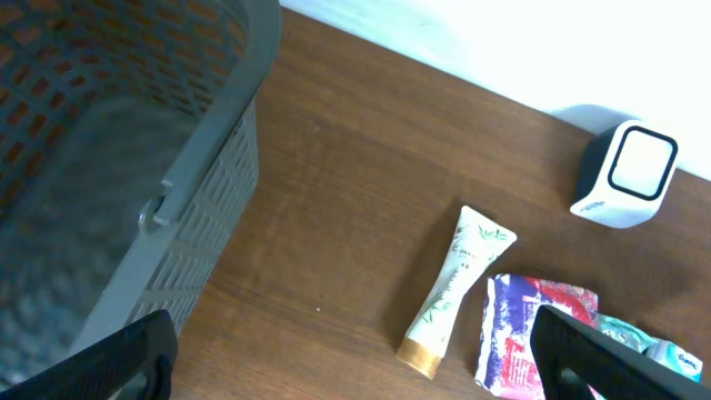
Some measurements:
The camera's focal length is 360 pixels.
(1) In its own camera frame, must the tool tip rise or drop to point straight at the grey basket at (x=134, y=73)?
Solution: Up.
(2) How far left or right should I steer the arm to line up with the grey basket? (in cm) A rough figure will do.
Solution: Left by 25 cm.
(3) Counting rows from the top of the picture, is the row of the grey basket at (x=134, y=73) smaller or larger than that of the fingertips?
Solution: Smaller.
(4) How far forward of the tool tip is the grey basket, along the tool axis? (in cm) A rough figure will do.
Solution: 36 cm.
